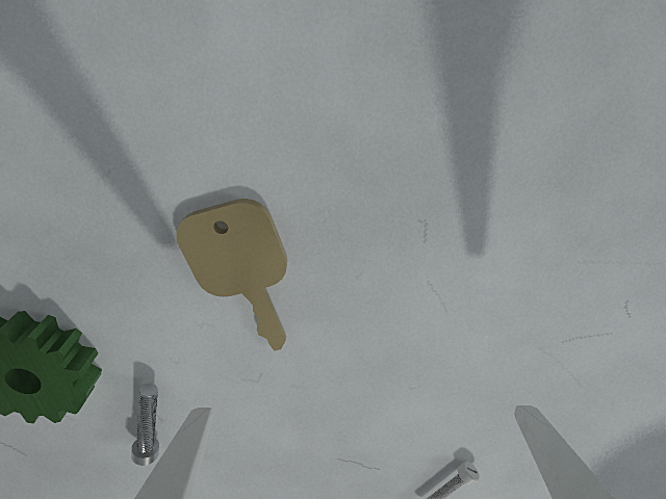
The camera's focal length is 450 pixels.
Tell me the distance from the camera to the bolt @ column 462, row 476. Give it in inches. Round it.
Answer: 7 inches.
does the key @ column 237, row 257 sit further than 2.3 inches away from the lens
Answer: Yep.
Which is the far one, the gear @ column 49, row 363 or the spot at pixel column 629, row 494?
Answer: The spot at pixel column 629, row 494.
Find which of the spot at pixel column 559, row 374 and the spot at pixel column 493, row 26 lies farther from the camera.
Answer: The spot at pixel column 559, row 374.
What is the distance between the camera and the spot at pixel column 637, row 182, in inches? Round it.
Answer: 5 inches.
